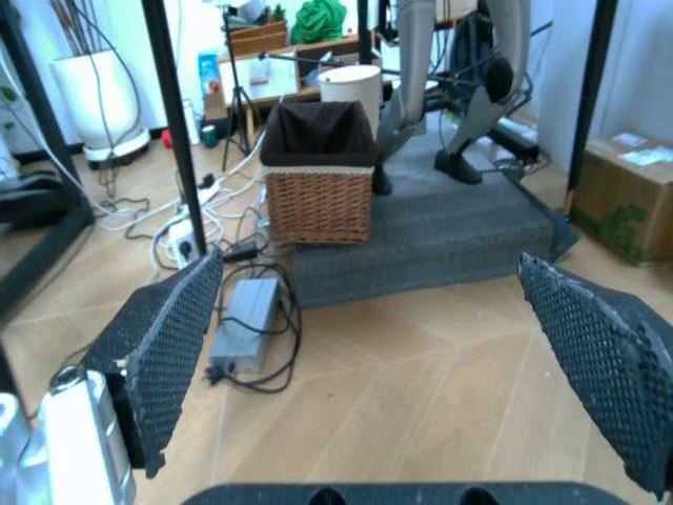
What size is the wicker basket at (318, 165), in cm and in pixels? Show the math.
Actual size ≈ 45.8 cm
Opposite edges: (318, 103), (318, 243)
Size in pixels = 243 - 103 = 140 px
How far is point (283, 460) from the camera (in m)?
0.715
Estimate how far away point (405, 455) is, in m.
0.696
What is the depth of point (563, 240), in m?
1.064
